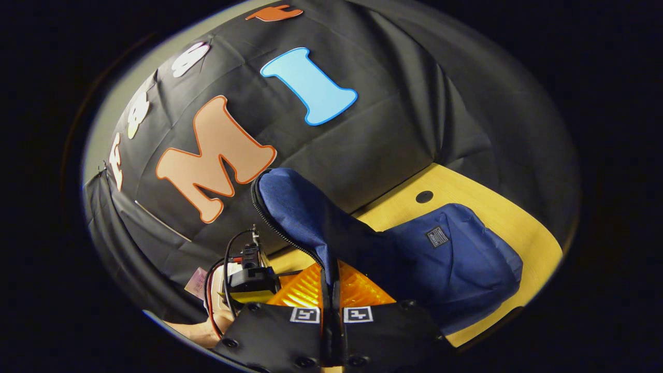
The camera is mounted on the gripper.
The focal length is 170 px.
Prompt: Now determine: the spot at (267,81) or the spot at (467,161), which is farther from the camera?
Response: The spot at (467,161) is the more distant one.

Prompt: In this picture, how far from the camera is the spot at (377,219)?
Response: The depth is 0.473 metres.

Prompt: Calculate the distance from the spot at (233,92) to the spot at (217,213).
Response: It's about 0.437 metres.

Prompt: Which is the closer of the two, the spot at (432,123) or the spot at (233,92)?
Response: The spot at (233,92) is nearer.

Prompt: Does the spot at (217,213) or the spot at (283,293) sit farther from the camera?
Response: The spot at (217,213) is more distant.

